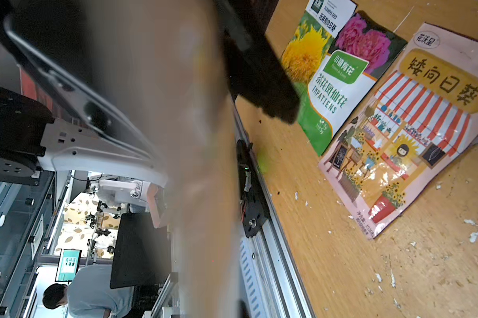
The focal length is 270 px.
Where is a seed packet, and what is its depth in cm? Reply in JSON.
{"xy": [453, 81], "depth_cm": 22.1}
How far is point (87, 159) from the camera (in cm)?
37.8
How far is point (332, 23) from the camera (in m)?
0.374
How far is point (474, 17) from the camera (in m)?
0.217
